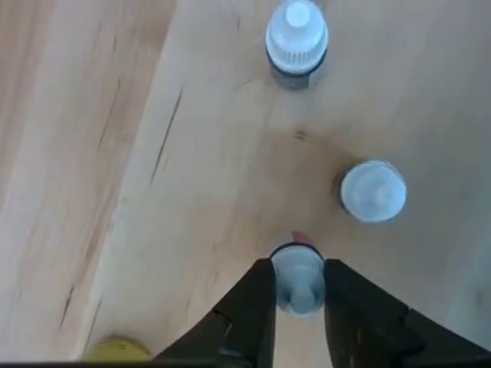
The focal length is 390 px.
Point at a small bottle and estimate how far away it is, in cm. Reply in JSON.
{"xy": [296, 30], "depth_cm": 10.1}
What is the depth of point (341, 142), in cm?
14.3
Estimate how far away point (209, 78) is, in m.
0.144
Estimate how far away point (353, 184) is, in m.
0.109
